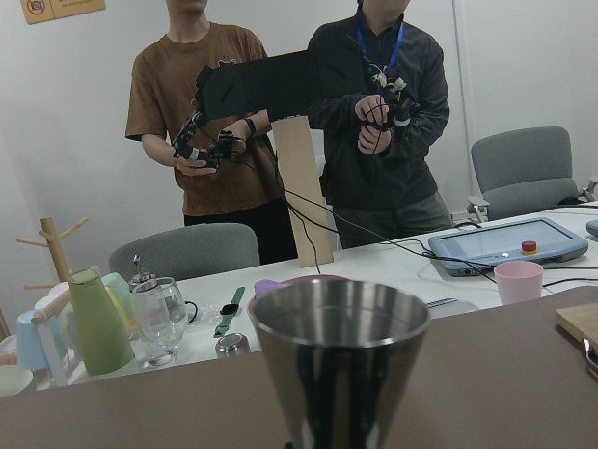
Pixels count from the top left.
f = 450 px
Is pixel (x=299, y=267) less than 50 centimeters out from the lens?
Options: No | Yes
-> No
